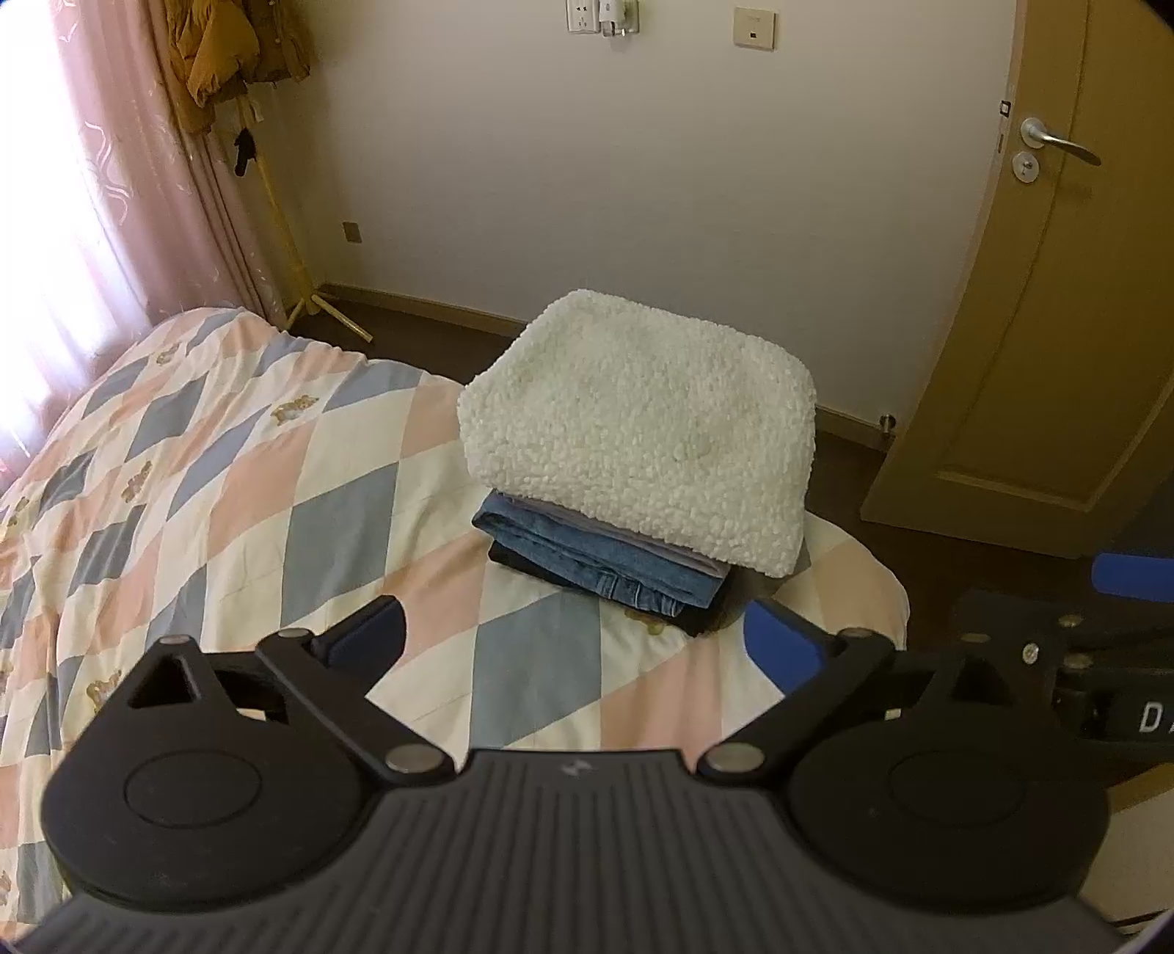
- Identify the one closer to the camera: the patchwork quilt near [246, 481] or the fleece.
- The fleece.
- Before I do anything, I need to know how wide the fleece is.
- About 0.270 meters across.
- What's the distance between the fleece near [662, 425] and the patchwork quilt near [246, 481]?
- Around 0.503 meters, point to point.
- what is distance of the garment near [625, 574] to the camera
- Maybe 0.481 meters.
